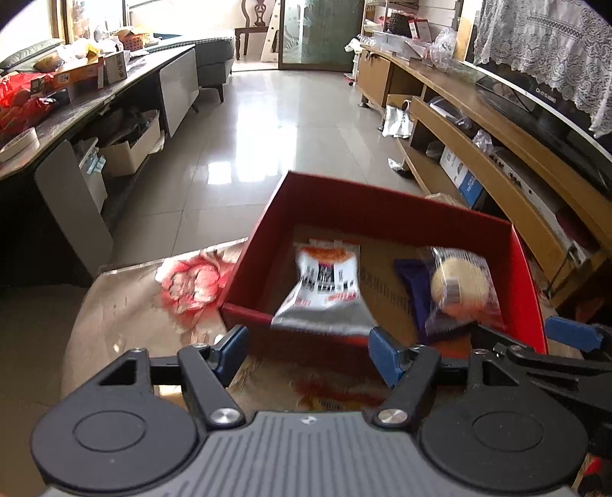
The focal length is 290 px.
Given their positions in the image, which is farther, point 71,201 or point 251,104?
point 251,104

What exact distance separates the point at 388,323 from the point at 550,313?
249 mm

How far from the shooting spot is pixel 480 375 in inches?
2.88

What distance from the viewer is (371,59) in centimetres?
111.5

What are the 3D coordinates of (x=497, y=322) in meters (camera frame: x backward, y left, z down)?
(-0.219, -0.176, 0.053)

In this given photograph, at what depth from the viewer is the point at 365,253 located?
317 millimetres

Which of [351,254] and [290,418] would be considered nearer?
[290,418]

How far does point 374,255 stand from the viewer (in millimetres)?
317

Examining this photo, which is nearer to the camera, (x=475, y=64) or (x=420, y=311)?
(x=420, y=311)

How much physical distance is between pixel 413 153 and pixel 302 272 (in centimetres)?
77.0

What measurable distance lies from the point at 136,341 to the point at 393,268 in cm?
27.9

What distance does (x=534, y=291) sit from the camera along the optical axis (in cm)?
21.2

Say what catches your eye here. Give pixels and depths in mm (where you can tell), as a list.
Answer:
- dark counter (77,111)
- red box (383,208): 304 mm
- purple packet (415,291): 274 mm
- clear-wrapped round rice cracker (461,285)
- floral cloth (153,306): 259 mm

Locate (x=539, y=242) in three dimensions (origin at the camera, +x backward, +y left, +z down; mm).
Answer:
(-356, -383, -38)

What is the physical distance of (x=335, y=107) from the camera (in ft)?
4.608

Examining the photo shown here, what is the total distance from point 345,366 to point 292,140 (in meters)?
1.049

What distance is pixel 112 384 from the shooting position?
0.219 ft

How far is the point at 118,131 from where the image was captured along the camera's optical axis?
0.640 meters
